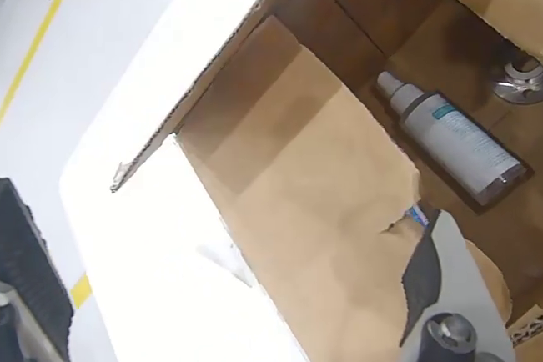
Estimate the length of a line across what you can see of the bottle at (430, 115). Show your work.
Physical size ~ 14.6 cm
Endpoints: (386, 71), (506, 190)
Apparent size = sqrt((506 - 386)**2 + (190 - 71)**2) = 169 px
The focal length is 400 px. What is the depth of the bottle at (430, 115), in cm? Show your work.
Depth = focal length * physical size / apparent size = 400 * 14.6 / 169 = 34.6 cm
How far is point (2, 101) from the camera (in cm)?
250.3
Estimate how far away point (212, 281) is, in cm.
48.8
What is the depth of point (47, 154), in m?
2.059
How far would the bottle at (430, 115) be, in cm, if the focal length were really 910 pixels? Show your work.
Depth = focal length * physical size / apparent size = 910 * 14.6 / 169 = 78.6 cm
